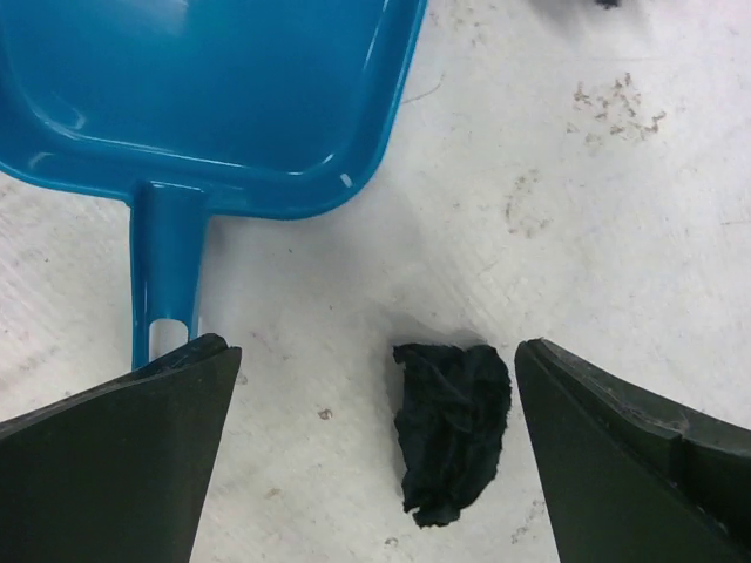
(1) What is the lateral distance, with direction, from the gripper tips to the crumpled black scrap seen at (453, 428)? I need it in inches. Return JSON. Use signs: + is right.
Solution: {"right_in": 1.2}
